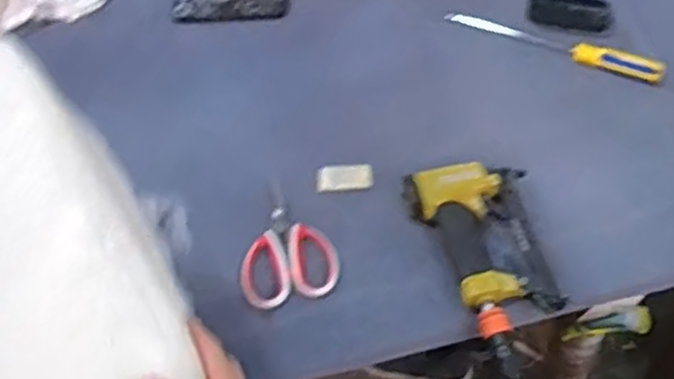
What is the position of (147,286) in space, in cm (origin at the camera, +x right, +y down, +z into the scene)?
(-13.7, 7.1, 57.0)

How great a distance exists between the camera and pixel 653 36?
3.354 ft

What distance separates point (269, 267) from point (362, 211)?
0.420ft

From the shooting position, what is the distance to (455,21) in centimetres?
104.3

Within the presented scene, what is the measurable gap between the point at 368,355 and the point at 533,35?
52.0 cm

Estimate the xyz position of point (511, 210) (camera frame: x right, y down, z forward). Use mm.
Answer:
(199, 24, 849)

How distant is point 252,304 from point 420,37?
0.444 metres

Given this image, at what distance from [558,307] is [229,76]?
537 mm

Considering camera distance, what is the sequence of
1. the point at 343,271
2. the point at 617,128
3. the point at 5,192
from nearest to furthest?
the point at 5,192 < the point at 343,271 < the point at 617,128

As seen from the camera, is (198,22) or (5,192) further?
(198,22)

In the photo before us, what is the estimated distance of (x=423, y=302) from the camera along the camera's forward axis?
2.585 feet

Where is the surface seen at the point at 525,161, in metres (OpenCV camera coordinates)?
(0.237, -0.036, 0.938)

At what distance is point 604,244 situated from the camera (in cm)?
86.7

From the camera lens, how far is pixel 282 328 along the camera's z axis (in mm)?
803

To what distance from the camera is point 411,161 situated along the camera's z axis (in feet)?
3.094

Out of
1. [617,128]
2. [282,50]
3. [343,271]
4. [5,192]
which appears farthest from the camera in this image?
[282,50]

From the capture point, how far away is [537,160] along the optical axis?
3.109 feet

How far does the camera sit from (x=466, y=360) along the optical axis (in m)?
1.525

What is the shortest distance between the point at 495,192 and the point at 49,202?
18.46 inches

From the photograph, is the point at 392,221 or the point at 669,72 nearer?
the point at 392,221

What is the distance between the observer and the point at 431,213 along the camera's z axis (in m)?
0.850

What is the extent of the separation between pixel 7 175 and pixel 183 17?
21.56 inches

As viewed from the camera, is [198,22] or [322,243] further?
[198,22]
